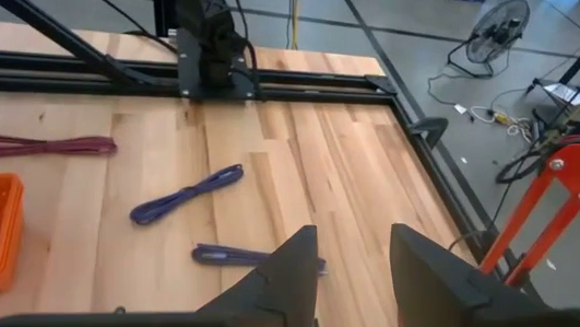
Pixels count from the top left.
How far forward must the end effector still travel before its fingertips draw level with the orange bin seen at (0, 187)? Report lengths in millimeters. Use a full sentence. Measured along the approach axis, the fingertips are short of the orange bin by 248 millimetres.
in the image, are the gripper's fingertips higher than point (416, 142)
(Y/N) N.
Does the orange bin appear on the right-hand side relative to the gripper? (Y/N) N
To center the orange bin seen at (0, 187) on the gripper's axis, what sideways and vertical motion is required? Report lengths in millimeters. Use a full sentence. The in-plane displacement from the gripper axis to the orange bin seen at (0, 187) amounts to 353 millimetres to the left and 84 millimetres down.
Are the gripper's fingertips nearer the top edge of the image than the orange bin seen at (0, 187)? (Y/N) N.
